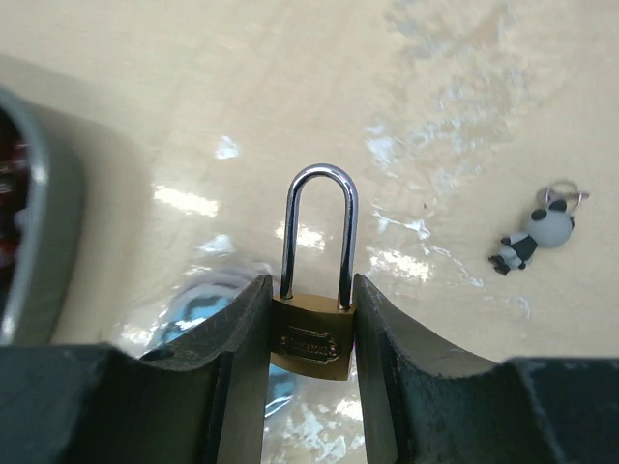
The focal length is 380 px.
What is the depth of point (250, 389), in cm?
9.5
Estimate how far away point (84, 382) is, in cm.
3.3
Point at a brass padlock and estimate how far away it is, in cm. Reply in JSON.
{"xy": [310, 326], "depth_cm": 12.9}
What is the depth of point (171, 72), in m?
0.28
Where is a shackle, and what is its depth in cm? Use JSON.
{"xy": [321, 169], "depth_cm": 14.6}
